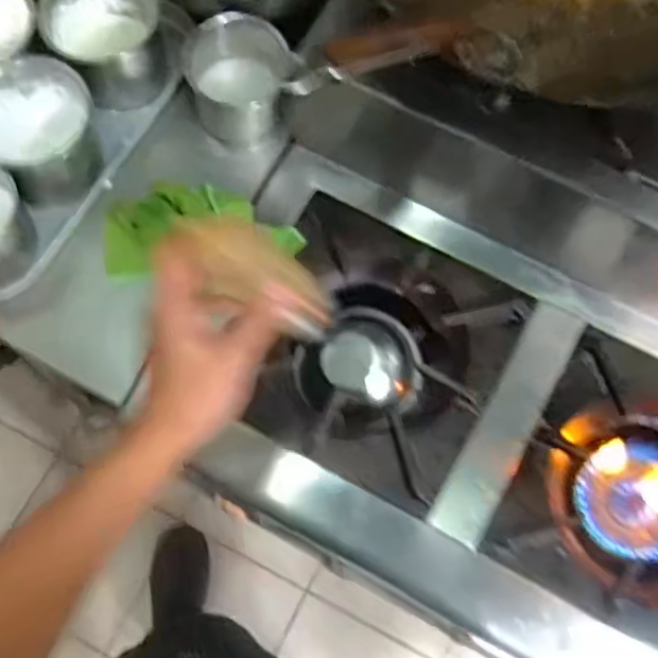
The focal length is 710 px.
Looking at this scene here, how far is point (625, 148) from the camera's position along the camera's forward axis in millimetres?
747

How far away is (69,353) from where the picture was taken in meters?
0.85

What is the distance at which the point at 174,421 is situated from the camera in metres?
0.46

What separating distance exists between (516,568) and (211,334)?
1.504ft

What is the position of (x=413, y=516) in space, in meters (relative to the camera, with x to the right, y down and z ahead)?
(0.088, 0.208, 0.752)

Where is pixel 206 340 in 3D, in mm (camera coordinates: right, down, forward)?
(-83, 11, 466)

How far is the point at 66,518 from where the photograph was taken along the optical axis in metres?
0.41

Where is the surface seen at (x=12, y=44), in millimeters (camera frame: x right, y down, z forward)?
(-371, -322, 841)

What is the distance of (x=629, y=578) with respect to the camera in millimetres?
754

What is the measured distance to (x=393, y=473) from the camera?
31.50 inches

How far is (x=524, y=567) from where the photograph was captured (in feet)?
2.41

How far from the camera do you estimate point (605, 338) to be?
844 mm

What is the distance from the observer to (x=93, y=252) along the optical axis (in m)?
0.85
